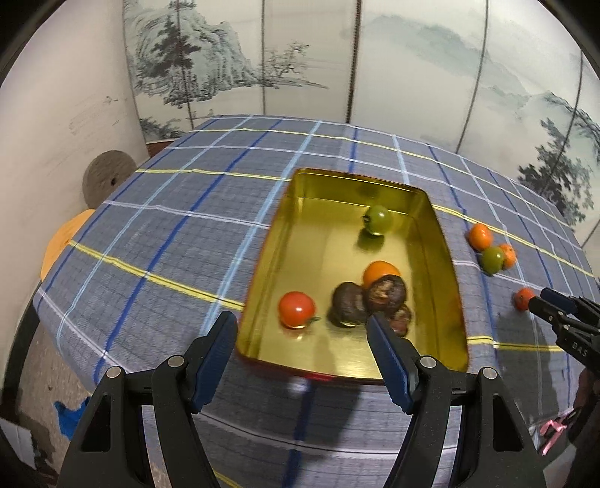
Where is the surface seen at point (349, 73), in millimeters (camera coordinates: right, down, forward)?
(189, -694, 673)

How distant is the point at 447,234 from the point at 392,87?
72.9cm

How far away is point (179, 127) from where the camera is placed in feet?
3.886

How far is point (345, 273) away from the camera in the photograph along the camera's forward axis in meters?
0.238

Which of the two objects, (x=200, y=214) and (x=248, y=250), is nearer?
(x=248, y=250)

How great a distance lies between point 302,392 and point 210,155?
0.442 metres

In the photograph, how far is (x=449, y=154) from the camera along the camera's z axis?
1.644 feet

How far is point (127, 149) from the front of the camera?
1189 mm

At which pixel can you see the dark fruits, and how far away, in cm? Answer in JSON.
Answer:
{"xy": [369, 300], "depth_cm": 17.8}

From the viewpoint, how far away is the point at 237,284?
0.226 meters

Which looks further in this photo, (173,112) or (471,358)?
(173,112)

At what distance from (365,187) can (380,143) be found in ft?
0.916

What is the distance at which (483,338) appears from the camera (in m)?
0.172

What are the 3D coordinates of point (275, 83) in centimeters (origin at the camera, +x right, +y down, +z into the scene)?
(-11.9, -81.8, 88.4)

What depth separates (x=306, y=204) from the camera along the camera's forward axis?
1.002ft

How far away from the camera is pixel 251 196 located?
0.320 m

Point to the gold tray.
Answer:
(263, 285)

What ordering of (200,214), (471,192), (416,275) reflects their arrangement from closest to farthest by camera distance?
(416,275), (200,214), (471,192)

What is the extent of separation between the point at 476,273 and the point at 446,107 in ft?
2.653
